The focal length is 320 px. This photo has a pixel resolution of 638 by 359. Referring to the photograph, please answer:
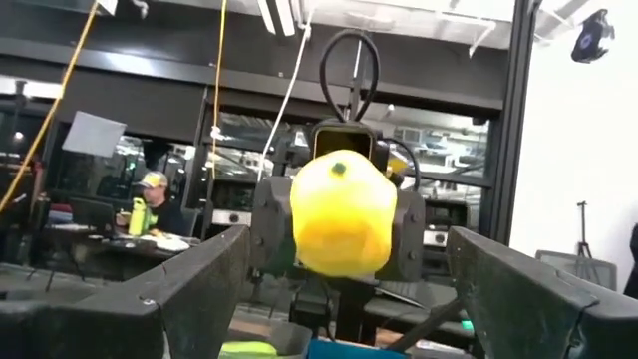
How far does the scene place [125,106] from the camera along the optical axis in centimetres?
339.8

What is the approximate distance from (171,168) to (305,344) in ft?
10.80

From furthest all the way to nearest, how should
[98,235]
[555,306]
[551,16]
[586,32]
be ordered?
[551,16]
[586,32]
[98,235]
[555,306]

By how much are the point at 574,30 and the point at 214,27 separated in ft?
11.35

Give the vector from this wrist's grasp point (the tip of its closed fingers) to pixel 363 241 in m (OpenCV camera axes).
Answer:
(0.007, 0.005, 0.021)

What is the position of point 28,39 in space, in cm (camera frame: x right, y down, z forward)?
(-305.2, -149.0, 333.5)

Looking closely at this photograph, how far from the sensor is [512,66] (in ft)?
2.24

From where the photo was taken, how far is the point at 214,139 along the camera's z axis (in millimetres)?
3484

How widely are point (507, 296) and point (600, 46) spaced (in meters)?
3.36

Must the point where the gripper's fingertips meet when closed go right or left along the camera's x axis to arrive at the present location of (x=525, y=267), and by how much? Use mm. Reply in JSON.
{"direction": "right", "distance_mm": 37}

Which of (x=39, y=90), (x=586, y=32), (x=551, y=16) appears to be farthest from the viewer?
(x=39, y=90)

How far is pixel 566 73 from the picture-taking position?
3.08 metres

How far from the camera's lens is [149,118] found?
3.39 meters

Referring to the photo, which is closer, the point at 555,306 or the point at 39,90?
the point at 555,306

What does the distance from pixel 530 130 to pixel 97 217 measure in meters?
3.79

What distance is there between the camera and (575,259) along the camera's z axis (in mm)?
2312

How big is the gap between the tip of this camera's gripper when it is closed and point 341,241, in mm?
21

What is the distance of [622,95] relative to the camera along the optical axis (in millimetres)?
2971

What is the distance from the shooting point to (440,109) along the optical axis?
343.6 cm

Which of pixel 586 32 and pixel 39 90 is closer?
pixel 586 32

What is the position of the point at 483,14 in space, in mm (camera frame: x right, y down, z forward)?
(1511, -1569, 2986)

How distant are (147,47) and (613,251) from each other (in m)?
5.01

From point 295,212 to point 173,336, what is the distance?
0.08 metres

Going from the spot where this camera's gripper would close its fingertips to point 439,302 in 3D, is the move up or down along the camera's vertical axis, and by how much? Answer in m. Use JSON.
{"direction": "down", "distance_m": 0.377}

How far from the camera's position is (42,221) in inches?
76.26

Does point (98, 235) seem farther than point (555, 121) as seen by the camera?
No

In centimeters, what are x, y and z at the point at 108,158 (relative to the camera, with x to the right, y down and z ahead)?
(-219.9, -25.4, 329.7)
